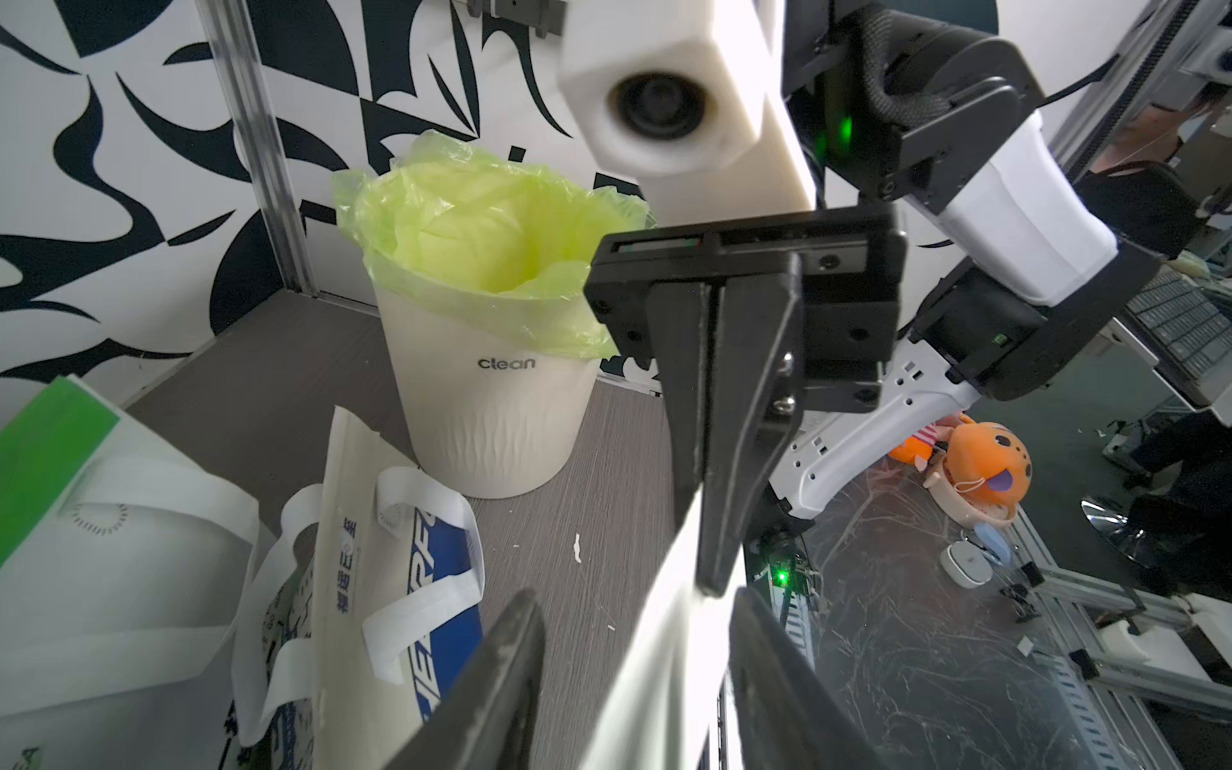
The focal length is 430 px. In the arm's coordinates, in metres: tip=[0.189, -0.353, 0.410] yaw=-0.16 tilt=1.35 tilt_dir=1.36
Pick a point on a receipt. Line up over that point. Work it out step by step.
Receipt: at (665, 659)
Where the gripper would land: (628, 614)
Gap right in the image ≈ 0.010 m
Gap up in the image ≈ -0.005 m
Image right, in the arm's axes = (cos(yaw), sin(yaw)) = (cos(-0.16), sin(-0.16)) = (0.987, -0.159)
Image up, in the arm's axes = (-sin(yaw), cos(yaw)) = (0.159, 0.987)
Move = gap right × image right + gap up × image up = 0.010 × (0.987, -0.159) + (-0.005) × (0.159, 0.987) = (0.009, -0.007) m
Target = tip + move = (0.189, -0.353) + (0.009, -0.007) = (0.198, -0.360) m
Length of the move = √(0.009² + (-0.007)²) = 0.011 m
Lined up already (within 0.02 m)? 0.011 < 0.02, so yes
